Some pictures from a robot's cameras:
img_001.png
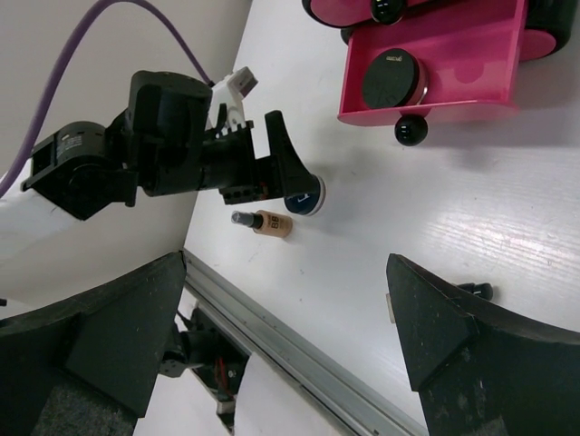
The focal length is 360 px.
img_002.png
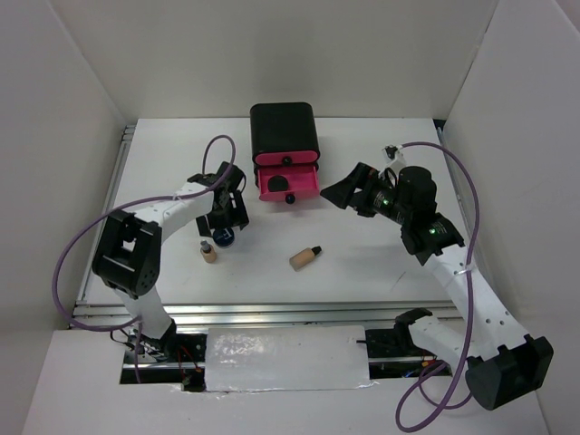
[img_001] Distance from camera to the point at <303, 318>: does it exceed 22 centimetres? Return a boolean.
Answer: true
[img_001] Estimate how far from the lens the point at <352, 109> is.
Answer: approximately 38.5 centimetres
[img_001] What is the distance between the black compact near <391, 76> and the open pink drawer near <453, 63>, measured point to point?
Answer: approximately 5.6 centimetres
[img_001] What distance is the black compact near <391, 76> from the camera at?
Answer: approximately 34.4 centimetres
